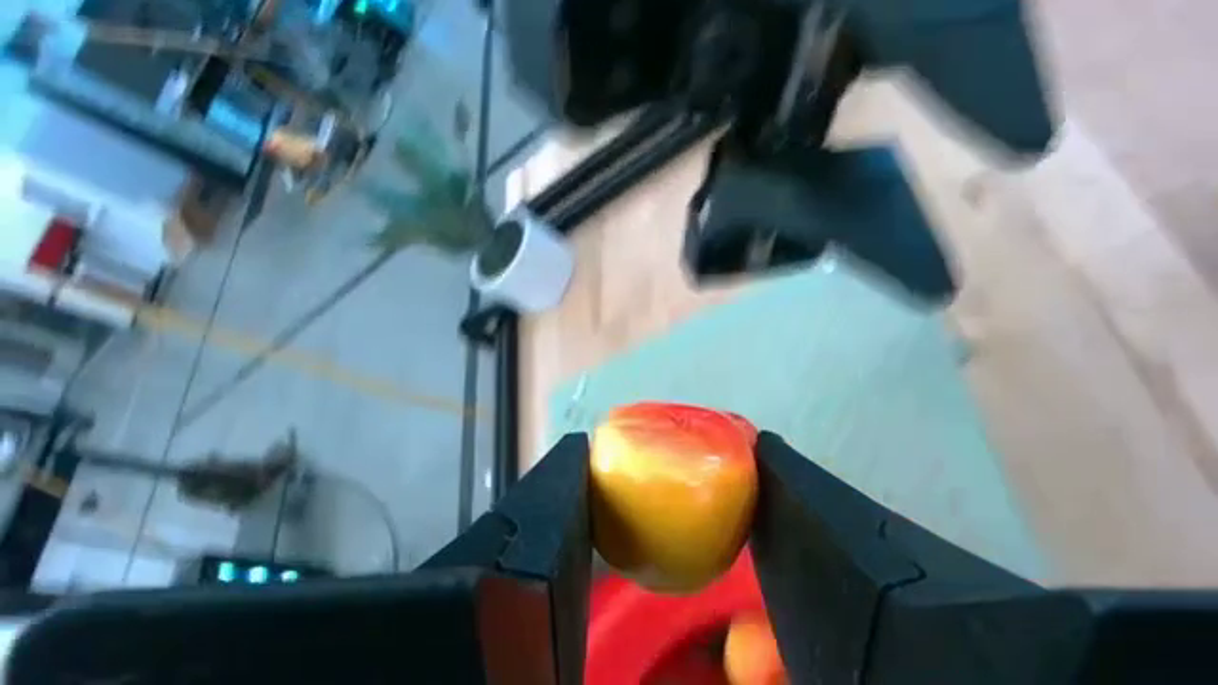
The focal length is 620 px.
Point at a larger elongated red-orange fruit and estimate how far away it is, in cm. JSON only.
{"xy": [674, 467], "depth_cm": 8.7}
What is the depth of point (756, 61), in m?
0.18
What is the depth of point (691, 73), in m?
0.19
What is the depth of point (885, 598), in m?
0.06
